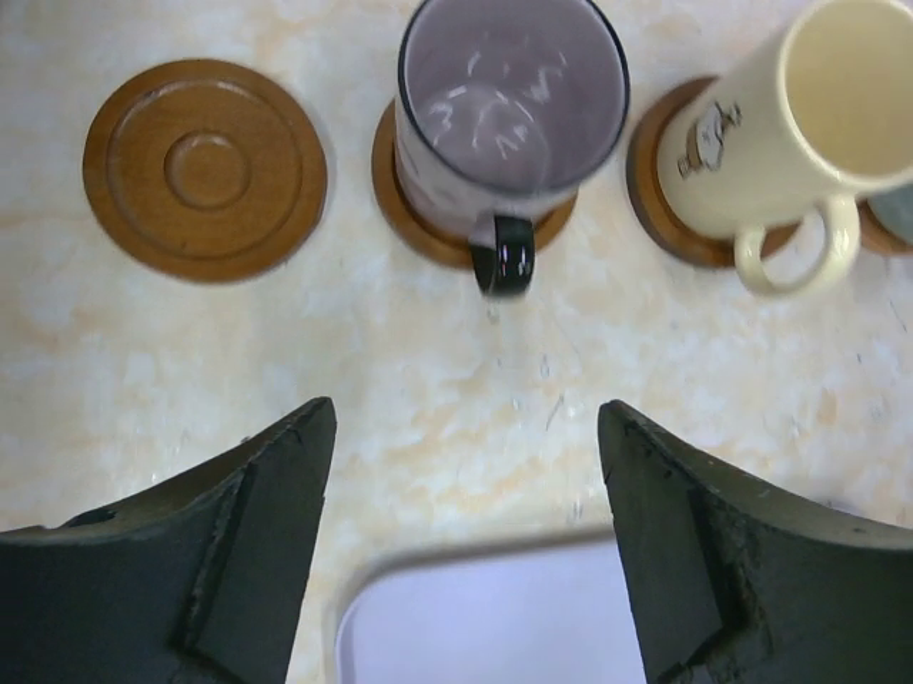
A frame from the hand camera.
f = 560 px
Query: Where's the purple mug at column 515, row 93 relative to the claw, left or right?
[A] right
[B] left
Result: A
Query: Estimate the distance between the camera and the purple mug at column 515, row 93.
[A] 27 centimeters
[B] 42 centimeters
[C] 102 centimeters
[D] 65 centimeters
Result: A
